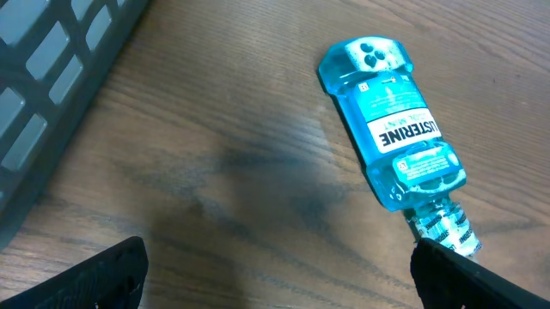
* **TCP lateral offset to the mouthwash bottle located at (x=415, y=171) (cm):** right by 9.4
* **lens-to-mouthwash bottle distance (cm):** 18.6
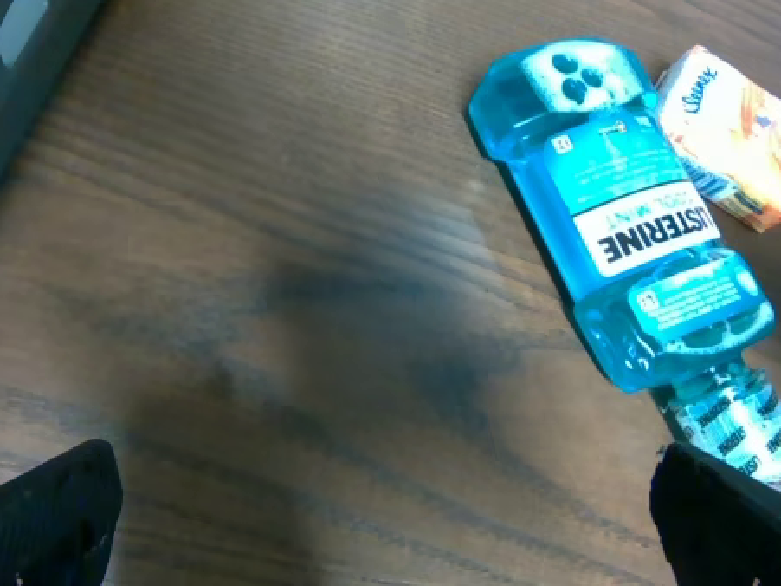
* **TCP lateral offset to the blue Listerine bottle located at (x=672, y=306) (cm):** right by 9.9
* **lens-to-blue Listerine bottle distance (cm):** 18.9
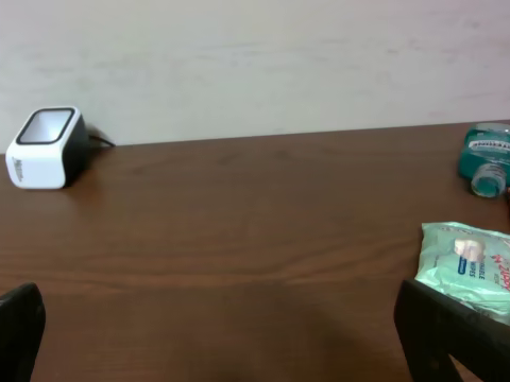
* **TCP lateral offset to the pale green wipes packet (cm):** right by 20.7
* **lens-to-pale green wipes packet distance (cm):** 27.9
